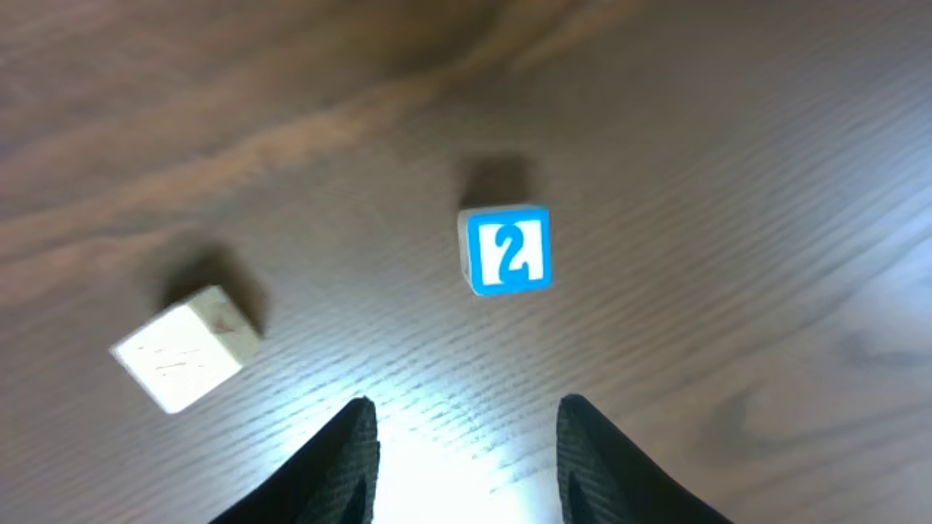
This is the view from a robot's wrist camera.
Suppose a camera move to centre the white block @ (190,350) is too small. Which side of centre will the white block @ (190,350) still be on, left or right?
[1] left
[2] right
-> 1
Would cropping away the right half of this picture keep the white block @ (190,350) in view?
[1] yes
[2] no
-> 1
